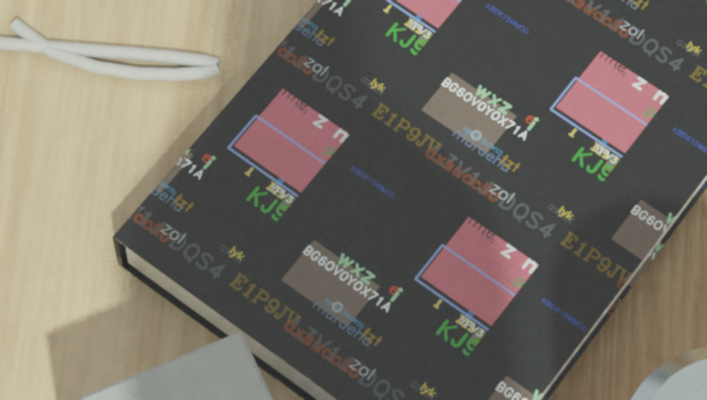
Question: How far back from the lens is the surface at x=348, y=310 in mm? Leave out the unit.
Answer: 614

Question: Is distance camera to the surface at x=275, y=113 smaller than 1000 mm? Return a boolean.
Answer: True

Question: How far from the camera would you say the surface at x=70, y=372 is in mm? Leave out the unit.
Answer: 628

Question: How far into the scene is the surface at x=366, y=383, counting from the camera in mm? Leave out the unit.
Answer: 606

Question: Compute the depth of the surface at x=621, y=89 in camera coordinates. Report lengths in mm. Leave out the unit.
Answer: 644

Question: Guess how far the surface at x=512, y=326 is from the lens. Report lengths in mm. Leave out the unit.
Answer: 614

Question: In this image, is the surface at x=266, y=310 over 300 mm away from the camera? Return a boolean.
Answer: True

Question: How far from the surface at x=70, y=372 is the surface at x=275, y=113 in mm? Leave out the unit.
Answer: 95

